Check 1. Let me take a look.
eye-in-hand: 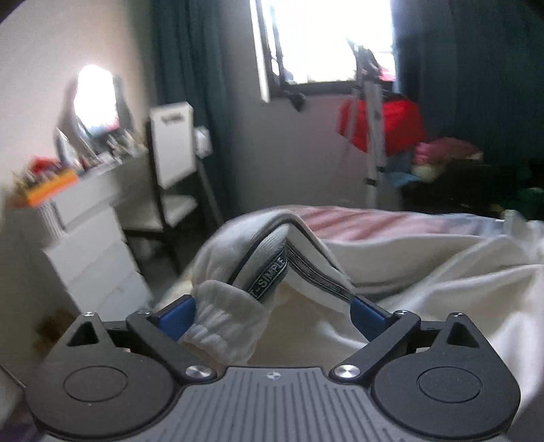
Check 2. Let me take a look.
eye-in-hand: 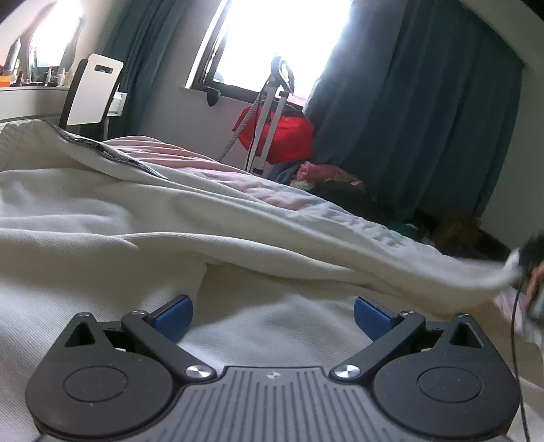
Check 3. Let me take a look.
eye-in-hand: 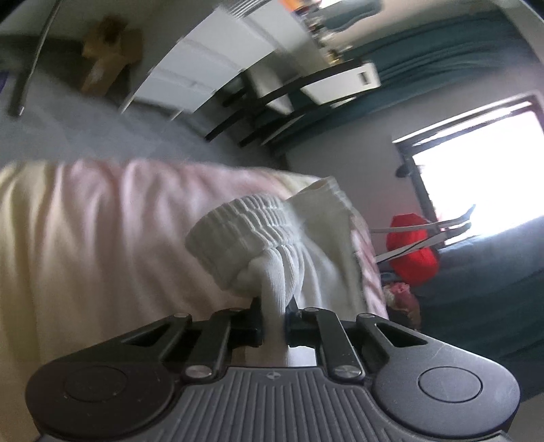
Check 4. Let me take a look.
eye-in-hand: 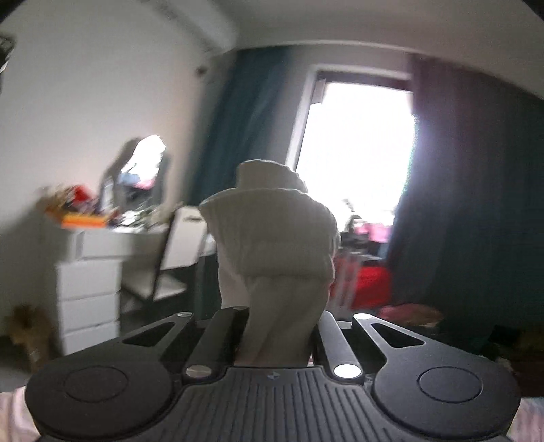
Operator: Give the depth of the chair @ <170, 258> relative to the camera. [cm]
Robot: About 131.9 centimetres.
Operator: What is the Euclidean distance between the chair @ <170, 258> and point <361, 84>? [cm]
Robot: About 182.5 centimetres.
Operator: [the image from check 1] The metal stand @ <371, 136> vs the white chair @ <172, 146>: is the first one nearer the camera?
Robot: Yes.
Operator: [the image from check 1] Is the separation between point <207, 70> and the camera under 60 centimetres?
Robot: No.
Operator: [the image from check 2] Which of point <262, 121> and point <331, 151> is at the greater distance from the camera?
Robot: Point <331, 151>.
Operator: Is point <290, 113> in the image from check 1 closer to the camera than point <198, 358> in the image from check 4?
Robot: No.
